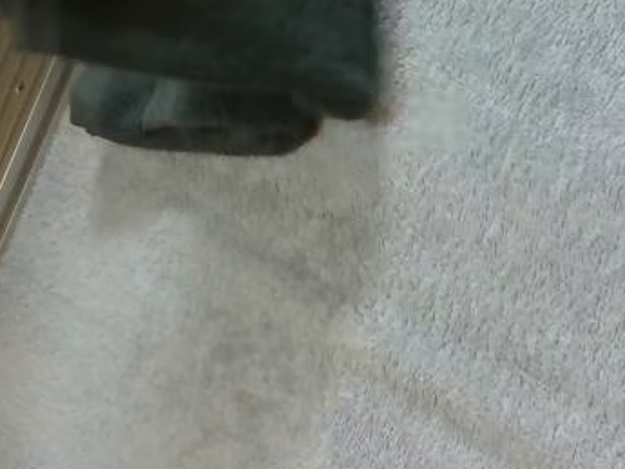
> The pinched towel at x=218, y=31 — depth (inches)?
16.6 inches
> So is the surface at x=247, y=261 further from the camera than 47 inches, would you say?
no
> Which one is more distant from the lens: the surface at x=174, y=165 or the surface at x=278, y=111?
the surface at x=174, y=165
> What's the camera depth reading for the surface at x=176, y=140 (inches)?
20.3 inches
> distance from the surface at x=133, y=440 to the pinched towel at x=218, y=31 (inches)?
7.9 inches
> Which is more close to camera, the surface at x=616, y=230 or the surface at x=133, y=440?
the surface at x=616, y=230
